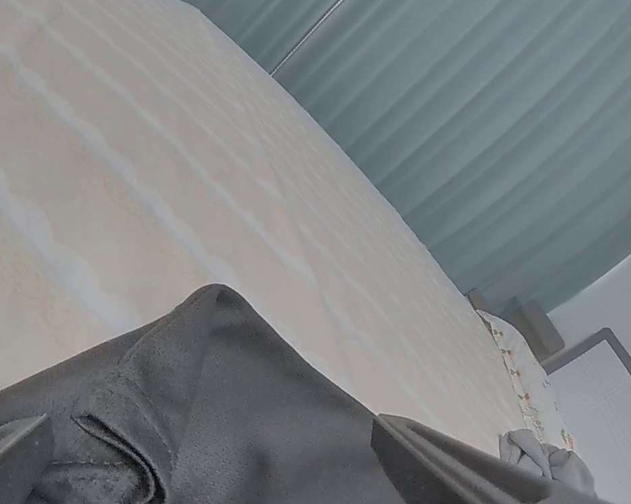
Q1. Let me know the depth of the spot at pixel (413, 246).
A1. approximately 948 millimetres

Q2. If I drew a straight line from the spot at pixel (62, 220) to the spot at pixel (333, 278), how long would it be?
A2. approximately 237 millimetres

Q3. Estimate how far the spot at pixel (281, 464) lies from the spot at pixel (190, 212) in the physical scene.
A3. approximately 145 millimetres

